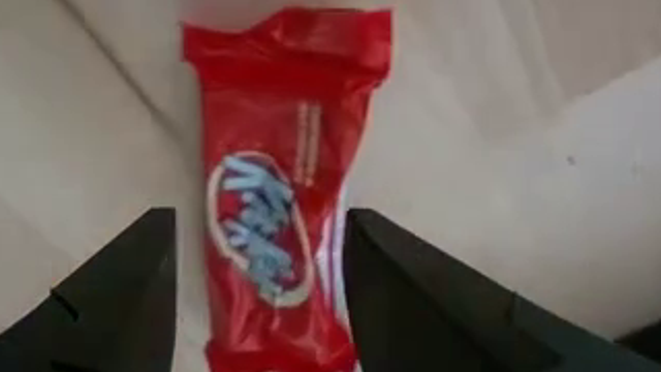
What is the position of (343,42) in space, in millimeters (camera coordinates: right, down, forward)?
(2, -25, 117)

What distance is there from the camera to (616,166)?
164 millimetres

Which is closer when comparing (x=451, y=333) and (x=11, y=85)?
(x=451, y=333)

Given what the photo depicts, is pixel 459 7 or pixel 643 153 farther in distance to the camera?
pixel 643 153

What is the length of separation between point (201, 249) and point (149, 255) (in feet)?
0.245

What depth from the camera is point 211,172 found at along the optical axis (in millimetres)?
129

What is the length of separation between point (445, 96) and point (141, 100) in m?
0.063

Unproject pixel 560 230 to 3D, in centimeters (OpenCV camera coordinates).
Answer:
(5.4, 1.0, 17.4)

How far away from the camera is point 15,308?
0.532ft

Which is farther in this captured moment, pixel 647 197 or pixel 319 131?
pixel 647 197

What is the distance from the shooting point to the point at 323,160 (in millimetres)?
128

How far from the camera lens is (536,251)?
6.97 inches

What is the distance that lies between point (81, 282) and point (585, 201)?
0.128m

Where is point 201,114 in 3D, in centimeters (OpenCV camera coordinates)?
(-2.7, -1.5, 13.7)

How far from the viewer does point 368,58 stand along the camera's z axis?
0.387 ft

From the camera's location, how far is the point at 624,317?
0.648 feet

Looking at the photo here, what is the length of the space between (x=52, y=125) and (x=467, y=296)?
9.2 cm

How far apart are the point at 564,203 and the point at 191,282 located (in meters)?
0.090

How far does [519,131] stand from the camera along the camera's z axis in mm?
154

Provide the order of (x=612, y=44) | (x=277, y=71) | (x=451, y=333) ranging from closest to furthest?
(x=451, y=333)
(x=277, y=71)
(x=612, y=44)

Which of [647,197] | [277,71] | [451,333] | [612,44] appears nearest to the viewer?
[451,333]

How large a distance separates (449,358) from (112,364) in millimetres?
35

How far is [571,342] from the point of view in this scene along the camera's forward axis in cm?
7.2
